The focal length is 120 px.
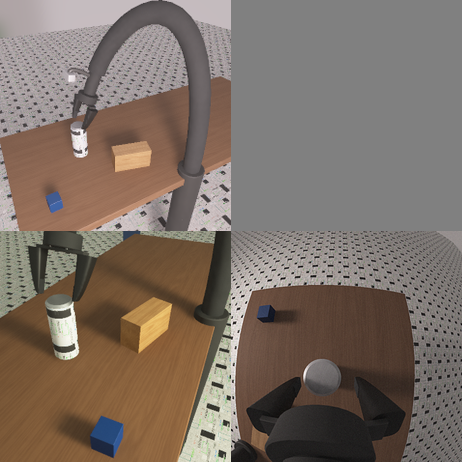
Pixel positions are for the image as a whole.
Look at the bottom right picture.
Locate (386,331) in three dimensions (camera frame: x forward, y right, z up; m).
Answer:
(0.331, 0.113, 0.042)

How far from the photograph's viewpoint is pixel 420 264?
1.41 metres

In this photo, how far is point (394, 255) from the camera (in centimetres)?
136.4

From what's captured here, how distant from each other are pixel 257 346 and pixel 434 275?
229.7cm

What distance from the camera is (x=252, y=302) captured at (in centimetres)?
30.5

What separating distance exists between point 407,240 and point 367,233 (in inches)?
32.90

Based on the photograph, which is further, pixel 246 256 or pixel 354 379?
pixel 246 256

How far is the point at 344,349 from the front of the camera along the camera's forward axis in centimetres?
30.8

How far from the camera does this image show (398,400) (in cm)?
29.7

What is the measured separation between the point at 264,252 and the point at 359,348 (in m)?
2.06

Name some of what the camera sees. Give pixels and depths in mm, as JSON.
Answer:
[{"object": "cube", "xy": [266, 313], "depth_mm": 266}, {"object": "can", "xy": [322, 377], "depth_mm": 160}]

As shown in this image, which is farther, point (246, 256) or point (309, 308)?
point (246, 256)

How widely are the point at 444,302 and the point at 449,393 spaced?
3.938ft

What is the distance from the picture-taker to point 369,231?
1.47 m

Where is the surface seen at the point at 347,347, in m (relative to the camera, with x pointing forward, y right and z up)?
(0.310, 0.004, -0.004)

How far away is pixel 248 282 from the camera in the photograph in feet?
3.45

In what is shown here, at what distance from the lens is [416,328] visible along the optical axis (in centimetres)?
114.2

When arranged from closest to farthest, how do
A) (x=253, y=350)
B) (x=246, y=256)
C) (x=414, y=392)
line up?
(x=253, y=350), (x=414, y=392), (x=246, y=256)
